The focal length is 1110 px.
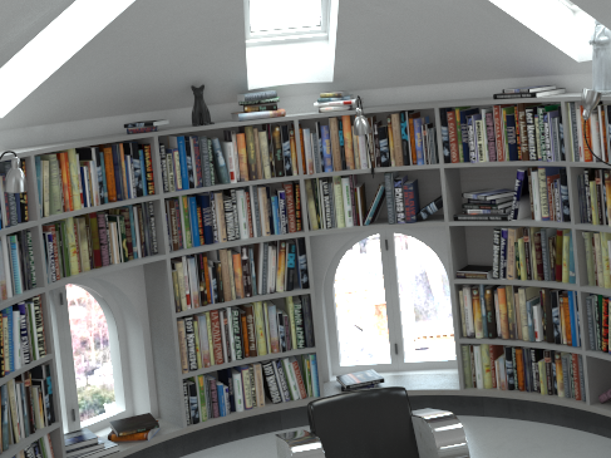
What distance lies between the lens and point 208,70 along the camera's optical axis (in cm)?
710

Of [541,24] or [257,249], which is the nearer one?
[541,24]

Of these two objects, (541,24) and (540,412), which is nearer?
(541,24)

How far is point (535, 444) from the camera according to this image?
677 cm

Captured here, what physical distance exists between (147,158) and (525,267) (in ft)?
8.12

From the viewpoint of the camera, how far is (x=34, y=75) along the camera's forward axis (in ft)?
20.7

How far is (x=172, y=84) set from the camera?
280 inches

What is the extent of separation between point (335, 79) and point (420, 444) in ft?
9.14

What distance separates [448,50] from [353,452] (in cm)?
269

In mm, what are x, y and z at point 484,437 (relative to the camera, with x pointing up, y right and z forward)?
(-1276, 1110, 6994)

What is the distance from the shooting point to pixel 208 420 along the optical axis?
736cm

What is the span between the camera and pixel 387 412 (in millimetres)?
5737

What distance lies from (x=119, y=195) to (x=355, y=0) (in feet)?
6.13

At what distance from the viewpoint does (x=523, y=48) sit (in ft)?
22.1

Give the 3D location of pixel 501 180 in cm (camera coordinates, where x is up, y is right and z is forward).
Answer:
(32, 129, 731)

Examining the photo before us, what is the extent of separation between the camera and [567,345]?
22.7ft

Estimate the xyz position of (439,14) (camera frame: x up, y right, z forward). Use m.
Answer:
(1.29, 0.81, 6.61)

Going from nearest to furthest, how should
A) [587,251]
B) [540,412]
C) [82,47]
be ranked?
[82,47]
[587,251]
[540,412]

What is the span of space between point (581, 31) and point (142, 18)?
8.60ft

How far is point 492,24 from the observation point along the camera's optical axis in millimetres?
6559

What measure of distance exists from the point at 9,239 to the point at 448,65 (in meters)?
2.93

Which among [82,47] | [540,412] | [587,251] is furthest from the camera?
[540,412]
